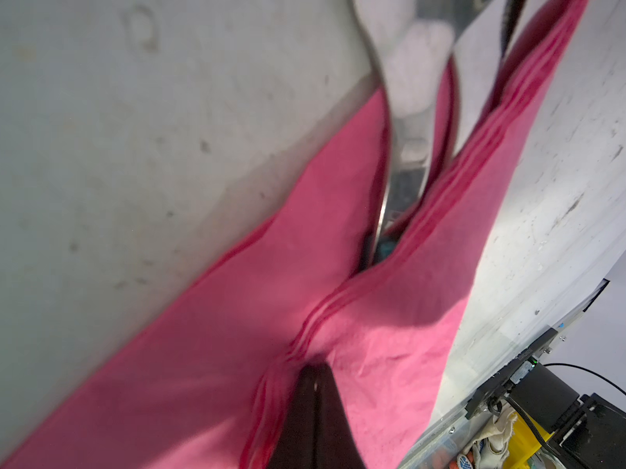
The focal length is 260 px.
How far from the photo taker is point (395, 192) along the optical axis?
6.4 cm

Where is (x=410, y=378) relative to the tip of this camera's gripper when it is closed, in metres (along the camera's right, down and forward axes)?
(0.037, 0.002, 0.007)

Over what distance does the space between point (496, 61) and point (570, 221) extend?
0.176 meters

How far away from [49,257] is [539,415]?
0.485m

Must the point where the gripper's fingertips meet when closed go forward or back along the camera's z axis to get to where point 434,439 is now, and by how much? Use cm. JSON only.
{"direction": "forward", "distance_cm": 23.3}

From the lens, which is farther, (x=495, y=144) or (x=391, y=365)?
(x=391, y=365)

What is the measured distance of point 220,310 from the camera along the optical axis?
6.1cm

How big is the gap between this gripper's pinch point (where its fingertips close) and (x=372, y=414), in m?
0.029

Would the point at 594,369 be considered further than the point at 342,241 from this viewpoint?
Yes

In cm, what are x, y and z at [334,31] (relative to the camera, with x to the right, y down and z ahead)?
(0.4, -3.3, 4.5)

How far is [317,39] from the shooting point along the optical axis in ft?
0.147

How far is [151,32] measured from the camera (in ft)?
0.116

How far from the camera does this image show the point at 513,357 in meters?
0.344

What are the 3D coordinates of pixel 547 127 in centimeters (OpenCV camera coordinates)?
(9.2, -3.9, 10.0)

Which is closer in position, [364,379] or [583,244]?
[364,379]

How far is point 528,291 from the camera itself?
21.4 centimetres

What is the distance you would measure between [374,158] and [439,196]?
2.2 centimetres

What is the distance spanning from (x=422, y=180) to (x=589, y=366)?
80.7 centimetres

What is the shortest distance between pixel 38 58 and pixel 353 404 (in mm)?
114

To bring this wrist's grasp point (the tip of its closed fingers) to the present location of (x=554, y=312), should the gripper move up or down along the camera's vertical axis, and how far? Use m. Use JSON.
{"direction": "down", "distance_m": 0.044}

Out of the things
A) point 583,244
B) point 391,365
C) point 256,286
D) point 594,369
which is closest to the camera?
point 256,286

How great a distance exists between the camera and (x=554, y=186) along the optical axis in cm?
13.3

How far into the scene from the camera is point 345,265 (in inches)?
2.84

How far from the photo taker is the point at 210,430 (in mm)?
79

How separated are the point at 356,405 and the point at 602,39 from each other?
0.150 metres

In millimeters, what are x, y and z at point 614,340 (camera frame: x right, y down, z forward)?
(603, 197, 518)

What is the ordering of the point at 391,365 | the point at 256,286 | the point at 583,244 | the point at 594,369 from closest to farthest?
the point at 256,286 → the point at 391,365 → the point at 583,244 → the point at 594,369
